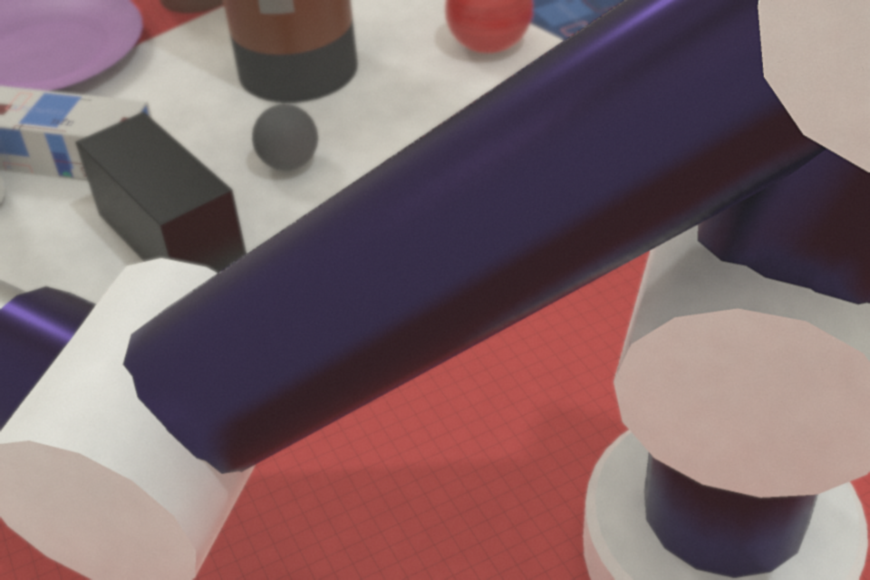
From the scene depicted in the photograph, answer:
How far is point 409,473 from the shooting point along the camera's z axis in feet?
1.862

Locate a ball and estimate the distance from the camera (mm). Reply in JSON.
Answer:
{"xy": [285, 137], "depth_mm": 719}

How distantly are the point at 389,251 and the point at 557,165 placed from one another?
6.3 centimetres

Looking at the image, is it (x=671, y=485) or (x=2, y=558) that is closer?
(x=671, y=485)

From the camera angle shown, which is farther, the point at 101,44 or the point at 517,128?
the point at 101,44

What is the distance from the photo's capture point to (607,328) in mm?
633

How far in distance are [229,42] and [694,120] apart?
2.026 ft

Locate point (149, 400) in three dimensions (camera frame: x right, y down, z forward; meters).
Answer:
(-0.105, 0.040, 0.420)

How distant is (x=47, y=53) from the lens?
0.864m

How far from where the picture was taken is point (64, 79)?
0.822 m

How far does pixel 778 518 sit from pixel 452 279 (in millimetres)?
184

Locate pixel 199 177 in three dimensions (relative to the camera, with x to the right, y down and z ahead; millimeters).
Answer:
(-134, -64, 653)

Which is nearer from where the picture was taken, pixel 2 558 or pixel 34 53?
pixel 2 558

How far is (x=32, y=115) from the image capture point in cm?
74.5

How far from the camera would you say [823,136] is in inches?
12.01

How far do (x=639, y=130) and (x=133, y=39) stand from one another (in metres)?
0.616

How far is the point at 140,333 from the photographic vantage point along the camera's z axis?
436 mm

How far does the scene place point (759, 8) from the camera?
286mm
